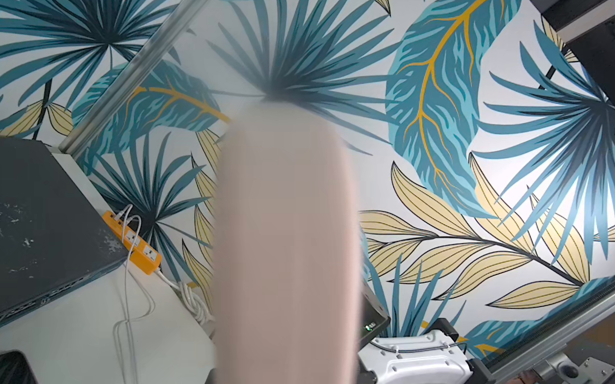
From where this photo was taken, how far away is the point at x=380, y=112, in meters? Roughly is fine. around 0.78 m
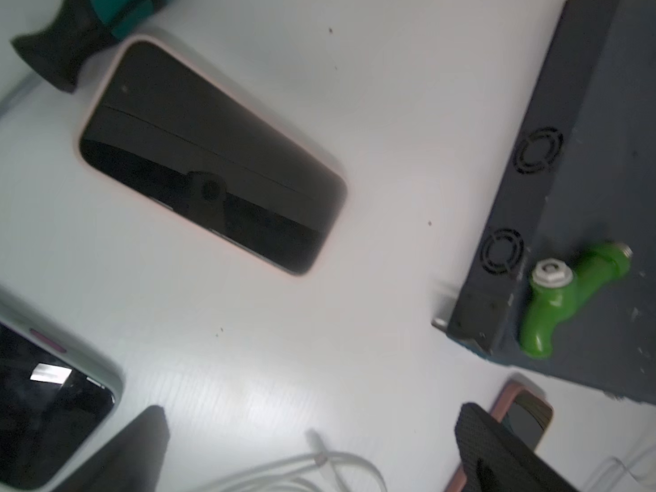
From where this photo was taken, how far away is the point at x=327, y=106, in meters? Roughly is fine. around 0.20 m
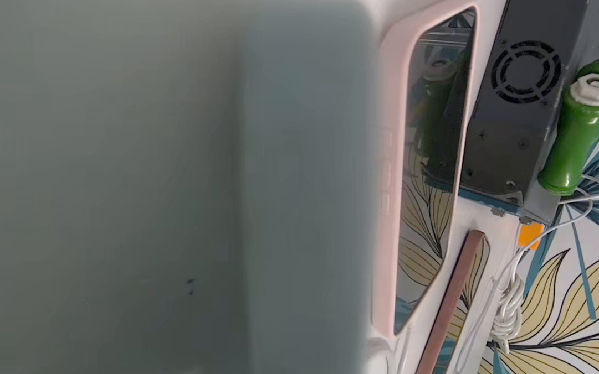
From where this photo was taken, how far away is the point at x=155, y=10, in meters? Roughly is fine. around 0.06 m
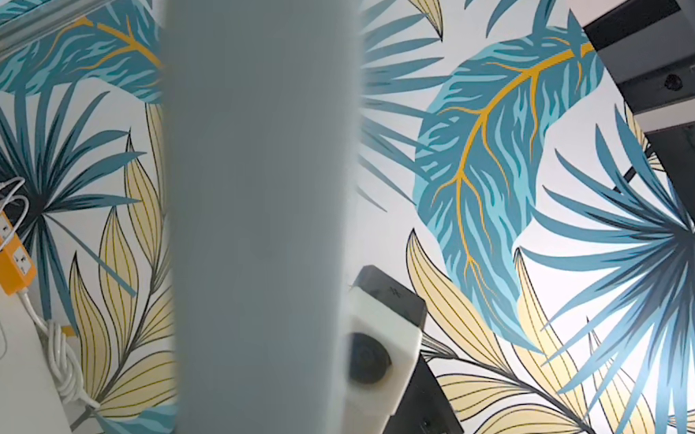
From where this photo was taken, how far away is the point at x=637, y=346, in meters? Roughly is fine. around 0.89 m
